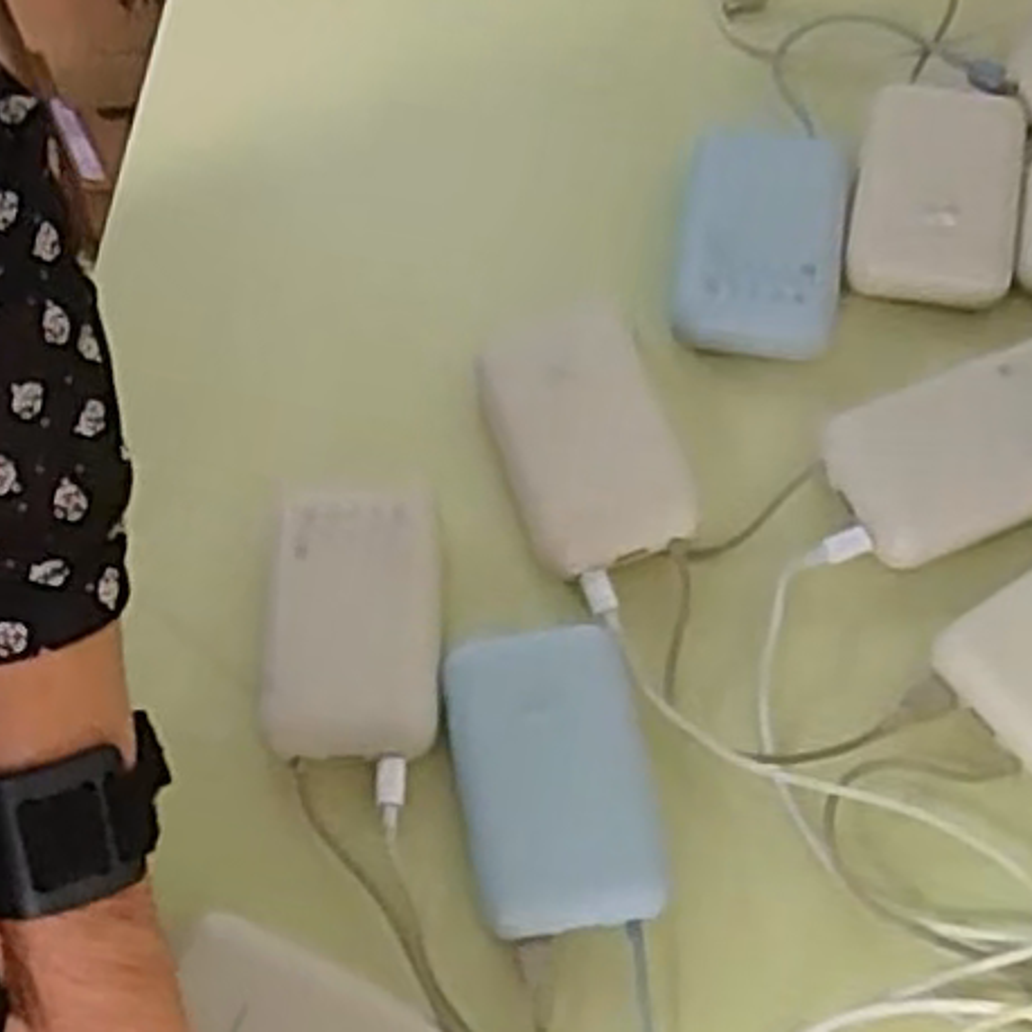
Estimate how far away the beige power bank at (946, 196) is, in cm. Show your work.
Endpoints: (935, 85), (936, 305)
True span ≈ 9.0 cm
Apparent span = √((936 − 935)² + (305 − 85)²) = 220 px
Focal length ≈ 1440 px
Depth = focal length × true span ÷ apparent span = 1440 × 9.0 ÷ 220 = 58.9 cm
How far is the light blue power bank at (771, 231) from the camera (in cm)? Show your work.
Endpoints: (759, 129), (759, 358)
True span ≈ 9.2 cm
Apparent span = 358 − 129 = 229 px
Depth = focal length × true span ÷ apparent span = 1440 × 9.2 ÷ 229 = 57.9 cm
